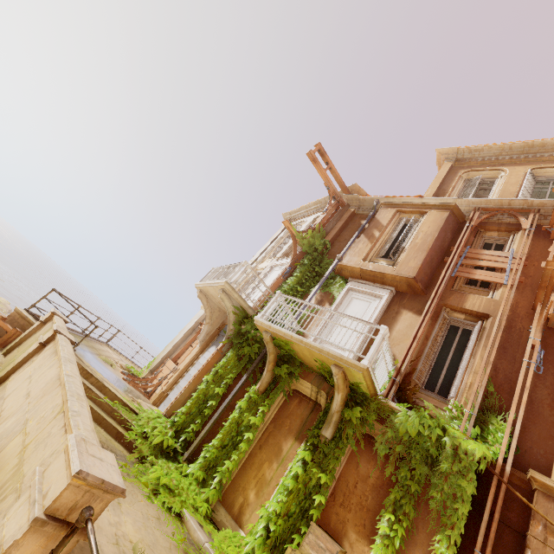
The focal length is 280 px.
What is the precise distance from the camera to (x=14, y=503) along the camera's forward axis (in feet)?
8.61

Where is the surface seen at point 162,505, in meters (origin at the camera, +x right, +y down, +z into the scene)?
(-2.41, 4.79, 5.82)

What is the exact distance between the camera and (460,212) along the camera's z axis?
10375mm

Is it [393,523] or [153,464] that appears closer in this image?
[393,523]

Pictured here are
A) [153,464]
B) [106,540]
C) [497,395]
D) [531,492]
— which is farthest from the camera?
[153,464]

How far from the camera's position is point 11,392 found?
5027mm

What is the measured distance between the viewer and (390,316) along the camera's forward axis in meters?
8.82

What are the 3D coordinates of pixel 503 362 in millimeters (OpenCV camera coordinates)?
(5516, 2078, 6750)

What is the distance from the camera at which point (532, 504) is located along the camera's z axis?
4.91m

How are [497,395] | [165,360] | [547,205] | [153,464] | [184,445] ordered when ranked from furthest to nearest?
1. [165,360]
2. [547,205]
3. [184,445]
4. [153,464]
5. [497,395]

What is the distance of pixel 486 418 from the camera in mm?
5988

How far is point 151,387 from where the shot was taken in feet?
37.6

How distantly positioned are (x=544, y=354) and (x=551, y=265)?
6.95 ft

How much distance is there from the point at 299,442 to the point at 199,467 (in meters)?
2.66

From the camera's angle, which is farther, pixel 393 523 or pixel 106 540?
pixel 393 523

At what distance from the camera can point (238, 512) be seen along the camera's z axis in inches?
261

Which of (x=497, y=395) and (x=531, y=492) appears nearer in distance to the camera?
(x=531, y=492)

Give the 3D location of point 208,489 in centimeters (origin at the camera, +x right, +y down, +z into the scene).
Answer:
(-169, 522, 681)

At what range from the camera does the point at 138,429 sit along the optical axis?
24.6ft

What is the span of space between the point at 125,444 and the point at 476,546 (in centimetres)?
762

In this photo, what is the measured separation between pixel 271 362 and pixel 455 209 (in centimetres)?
878

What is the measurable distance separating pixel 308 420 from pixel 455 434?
3.42 meters

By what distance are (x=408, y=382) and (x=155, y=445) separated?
6931mm
